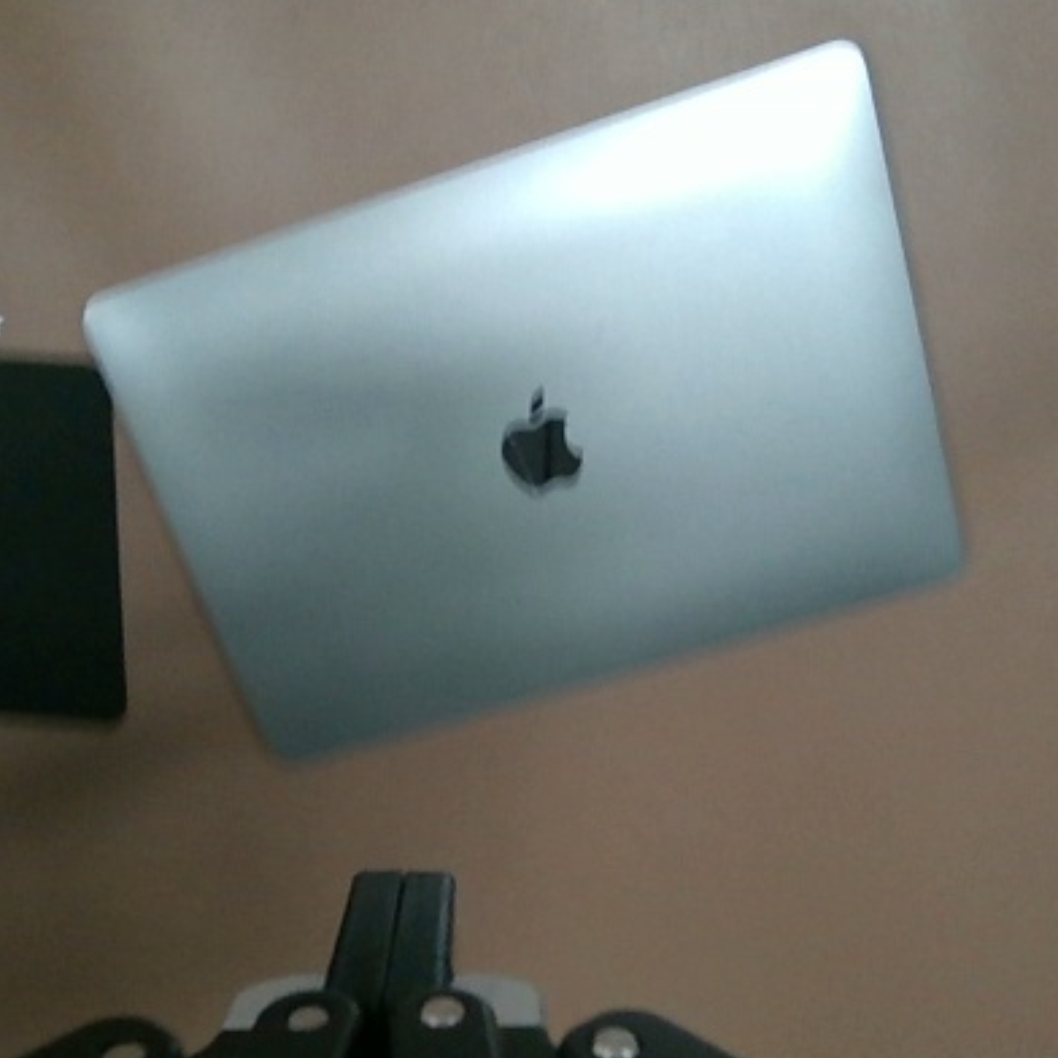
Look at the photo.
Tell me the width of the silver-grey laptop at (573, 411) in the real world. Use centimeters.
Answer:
20.9cm.
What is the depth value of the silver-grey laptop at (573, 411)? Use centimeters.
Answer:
40.9cm.
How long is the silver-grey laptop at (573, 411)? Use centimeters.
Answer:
30.1cm.
